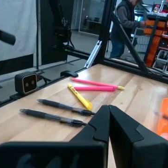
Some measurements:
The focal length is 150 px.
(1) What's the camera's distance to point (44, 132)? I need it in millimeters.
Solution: 278 mm
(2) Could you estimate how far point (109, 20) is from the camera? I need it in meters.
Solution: 0.648 m
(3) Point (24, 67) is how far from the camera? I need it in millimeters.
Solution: 2372 mm
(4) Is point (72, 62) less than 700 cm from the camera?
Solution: yes
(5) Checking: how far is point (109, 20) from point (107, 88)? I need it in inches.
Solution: 13.4 in
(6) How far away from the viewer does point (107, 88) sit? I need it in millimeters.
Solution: 470 mm
